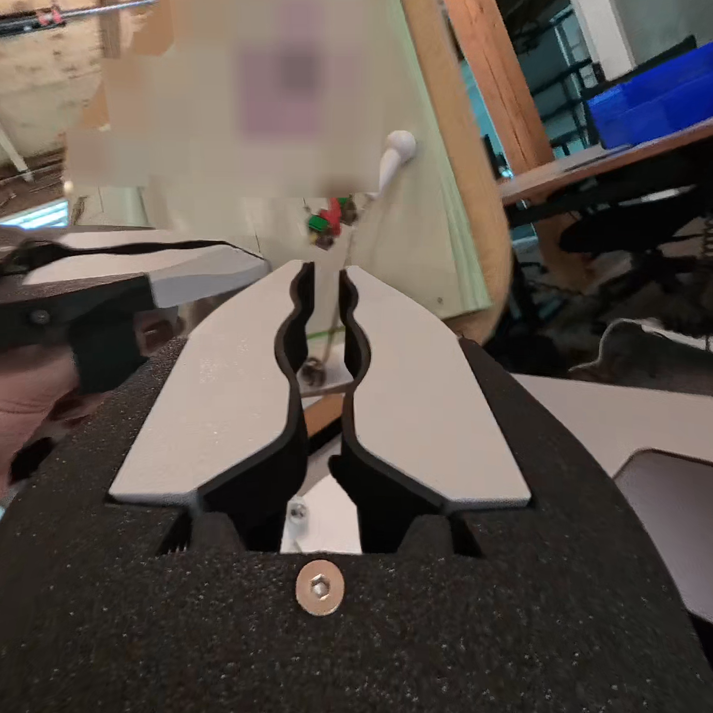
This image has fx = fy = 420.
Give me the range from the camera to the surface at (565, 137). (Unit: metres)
Approximately 3.447 m.
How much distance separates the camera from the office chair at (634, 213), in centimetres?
Roughly 176.1 cm.
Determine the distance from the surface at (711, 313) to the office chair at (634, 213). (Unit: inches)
approx 18.7 in
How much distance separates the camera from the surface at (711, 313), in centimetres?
167.0 cm.
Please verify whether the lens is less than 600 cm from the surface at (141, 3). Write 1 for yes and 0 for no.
1
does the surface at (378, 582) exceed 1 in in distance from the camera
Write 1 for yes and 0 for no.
1
